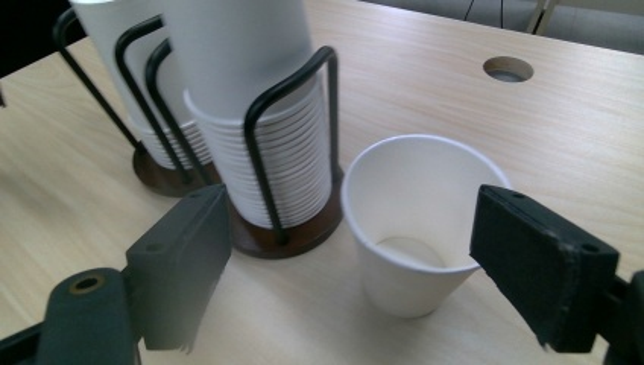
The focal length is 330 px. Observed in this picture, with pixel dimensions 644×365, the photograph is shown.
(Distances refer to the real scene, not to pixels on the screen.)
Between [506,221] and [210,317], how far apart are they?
18.9 cm

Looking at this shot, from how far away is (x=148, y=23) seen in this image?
18.4 centimetres

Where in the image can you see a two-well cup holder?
(286, 227)

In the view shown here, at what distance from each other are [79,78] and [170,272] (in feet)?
0.785

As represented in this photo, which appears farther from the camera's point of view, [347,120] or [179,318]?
[347,120]

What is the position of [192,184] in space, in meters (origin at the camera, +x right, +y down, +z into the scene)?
(-0.104, 0.002, 0.267)

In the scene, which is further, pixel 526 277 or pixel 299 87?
pixel 299 87

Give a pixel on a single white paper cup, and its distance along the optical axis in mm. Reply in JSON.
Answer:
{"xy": [419, 221], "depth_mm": 216}

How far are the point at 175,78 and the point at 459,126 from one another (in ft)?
0.778

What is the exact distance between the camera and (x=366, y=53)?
0.388 m

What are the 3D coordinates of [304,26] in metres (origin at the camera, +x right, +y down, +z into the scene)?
(-0.008, -0.074, 0.156)

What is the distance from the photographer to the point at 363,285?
209 millimetres

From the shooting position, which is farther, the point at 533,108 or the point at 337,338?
the point at 533,108

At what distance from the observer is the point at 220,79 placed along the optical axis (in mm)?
147

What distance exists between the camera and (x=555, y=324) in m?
0.068

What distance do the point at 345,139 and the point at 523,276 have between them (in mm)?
233

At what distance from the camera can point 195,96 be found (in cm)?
16.1

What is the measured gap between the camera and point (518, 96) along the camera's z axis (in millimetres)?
318

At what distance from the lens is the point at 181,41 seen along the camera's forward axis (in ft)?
0.466
